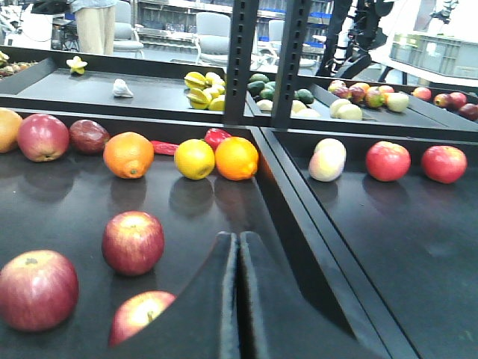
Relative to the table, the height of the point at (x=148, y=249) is 5.4 cm.
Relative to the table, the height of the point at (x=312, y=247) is 6.8 cm.
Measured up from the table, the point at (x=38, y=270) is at 7.7 cm.
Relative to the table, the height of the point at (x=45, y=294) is 6.2 cm.
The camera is 35.6 cm above the table.
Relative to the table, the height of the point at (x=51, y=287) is 6.5 cm.
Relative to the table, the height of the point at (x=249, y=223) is 0.0 cm.
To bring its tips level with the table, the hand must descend 27.9 cm.
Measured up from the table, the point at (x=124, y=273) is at 1.7 cm.
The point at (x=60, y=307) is 4.2 cm above the table.
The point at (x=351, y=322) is 6.9 cm above the table.
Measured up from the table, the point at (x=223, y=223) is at 0.0 cm.
